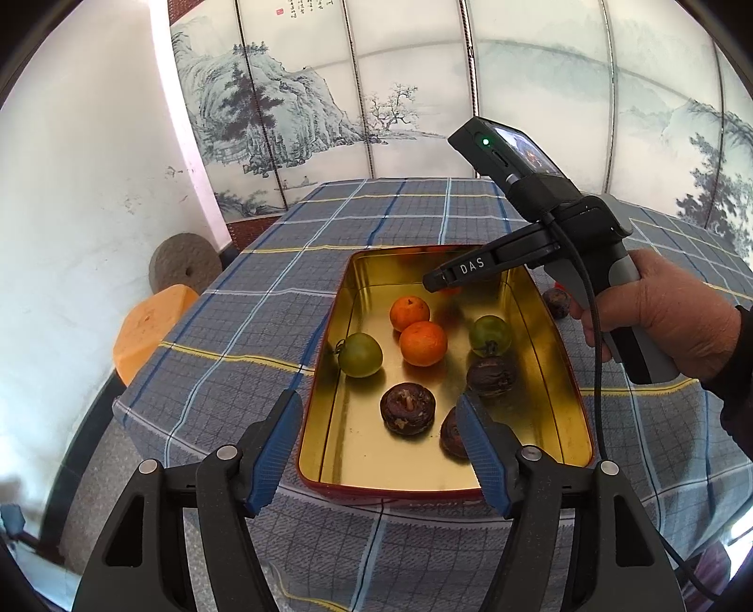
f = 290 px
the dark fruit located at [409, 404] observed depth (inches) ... 7.5
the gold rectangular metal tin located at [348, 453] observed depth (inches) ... 7.7
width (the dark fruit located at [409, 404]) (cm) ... 3.9
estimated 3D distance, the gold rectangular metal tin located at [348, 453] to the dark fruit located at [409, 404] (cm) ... 5.9
